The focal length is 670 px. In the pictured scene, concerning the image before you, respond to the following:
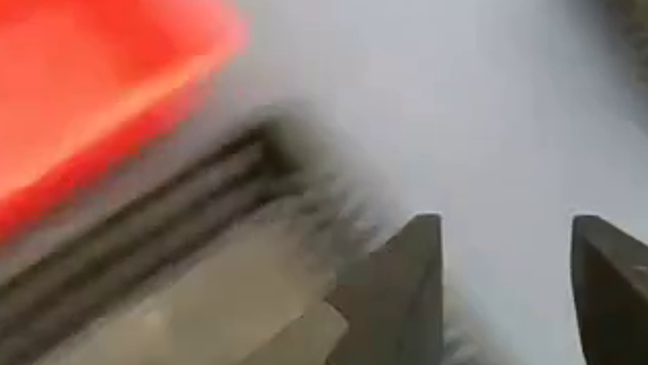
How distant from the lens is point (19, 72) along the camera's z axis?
0.243 m

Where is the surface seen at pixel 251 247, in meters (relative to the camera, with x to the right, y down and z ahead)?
(-0.023, 0.022, 0.235)

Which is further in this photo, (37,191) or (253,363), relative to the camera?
(37,191)

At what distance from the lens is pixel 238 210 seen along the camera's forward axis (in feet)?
0.777

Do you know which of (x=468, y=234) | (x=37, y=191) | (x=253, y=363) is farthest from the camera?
(x=468, y=234)

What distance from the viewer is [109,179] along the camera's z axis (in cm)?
23.7

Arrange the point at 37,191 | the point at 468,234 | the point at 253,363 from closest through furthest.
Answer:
the point at 253,363, the point at 37,191, the point at 468,234

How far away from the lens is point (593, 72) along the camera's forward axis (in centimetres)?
26.3

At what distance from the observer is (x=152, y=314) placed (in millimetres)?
227

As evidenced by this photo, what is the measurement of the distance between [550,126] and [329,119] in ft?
0.290

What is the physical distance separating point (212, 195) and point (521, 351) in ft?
0.398

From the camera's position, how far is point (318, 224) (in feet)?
0.781

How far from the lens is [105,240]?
0.228 meters

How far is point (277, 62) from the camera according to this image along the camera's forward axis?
0.829ft

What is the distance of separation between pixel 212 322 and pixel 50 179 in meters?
0.068

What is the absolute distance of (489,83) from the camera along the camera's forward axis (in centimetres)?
25.8

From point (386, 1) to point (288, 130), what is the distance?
68mm

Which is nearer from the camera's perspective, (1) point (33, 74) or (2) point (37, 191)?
(2) point (37, 191)

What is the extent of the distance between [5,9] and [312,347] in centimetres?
22.3

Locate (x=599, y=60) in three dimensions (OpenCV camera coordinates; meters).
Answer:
(0.117, -0.051, 0.265)

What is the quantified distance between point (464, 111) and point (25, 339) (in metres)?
0.165

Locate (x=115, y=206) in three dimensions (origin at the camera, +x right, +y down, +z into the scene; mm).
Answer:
(-67, 7, 234)
